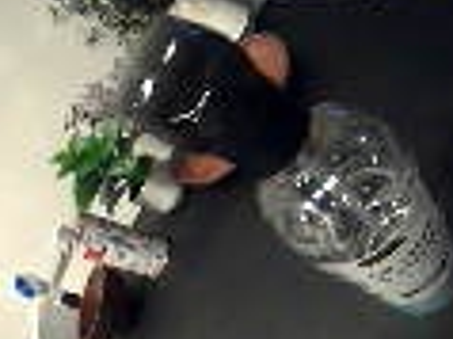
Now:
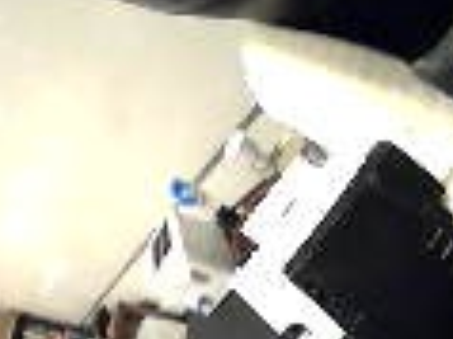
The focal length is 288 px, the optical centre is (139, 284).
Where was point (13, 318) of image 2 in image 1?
out of view
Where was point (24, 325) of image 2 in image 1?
out of view
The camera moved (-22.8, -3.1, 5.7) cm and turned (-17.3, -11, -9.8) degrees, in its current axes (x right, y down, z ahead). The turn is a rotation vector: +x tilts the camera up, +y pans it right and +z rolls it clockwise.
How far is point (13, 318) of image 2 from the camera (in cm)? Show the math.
In image 1: out of view, so can't triangulate
Depth ≈ 231.5 cm
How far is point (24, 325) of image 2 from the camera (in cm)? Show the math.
In image 1: out of view, so can't triangulate
Depth ≈ 239.3 cm
